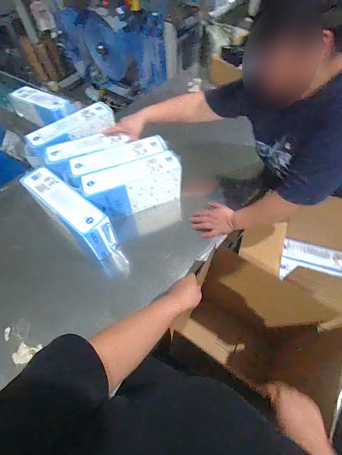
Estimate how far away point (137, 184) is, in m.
0.76
